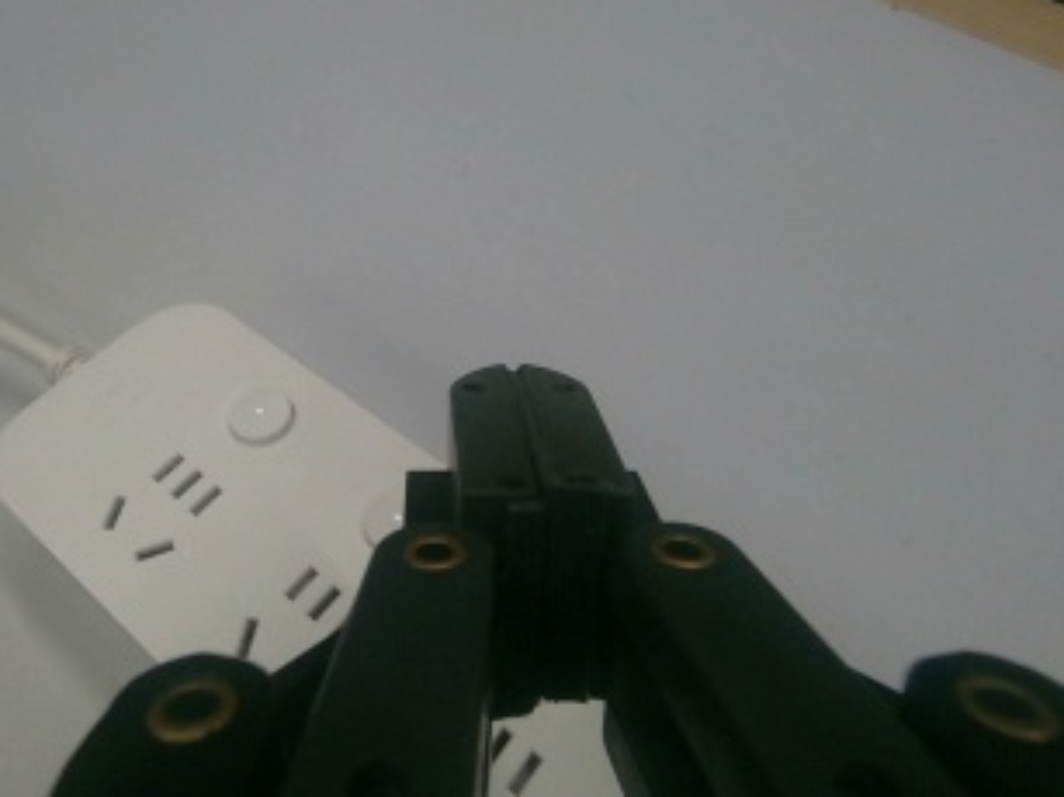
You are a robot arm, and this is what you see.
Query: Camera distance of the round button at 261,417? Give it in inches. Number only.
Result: 6.7
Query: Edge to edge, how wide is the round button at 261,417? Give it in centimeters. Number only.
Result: 1.5
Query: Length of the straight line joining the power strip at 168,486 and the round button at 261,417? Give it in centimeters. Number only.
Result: 2.5
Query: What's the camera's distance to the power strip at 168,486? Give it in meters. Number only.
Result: 0.163
